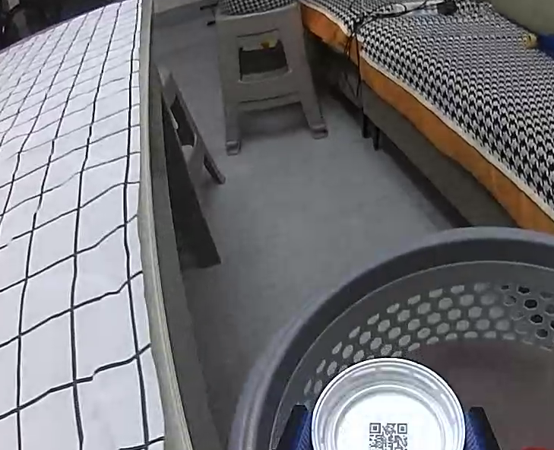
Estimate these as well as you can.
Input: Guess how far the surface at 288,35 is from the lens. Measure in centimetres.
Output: Around 149.8 centimetres.
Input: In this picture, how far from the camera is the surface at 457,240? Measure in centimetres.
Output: Around 25.3 centimetres.
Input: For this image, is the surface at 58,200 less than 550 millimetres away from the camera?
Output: Yep.
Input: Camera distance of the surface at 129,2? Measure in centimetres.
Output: Around 84.3 centimetres.
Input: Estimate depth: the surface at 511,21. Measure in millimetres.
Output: Around 1271 millimetres.
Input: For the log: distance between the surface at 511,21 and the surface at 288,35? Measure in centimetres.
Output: Around 72.8 centimetres.
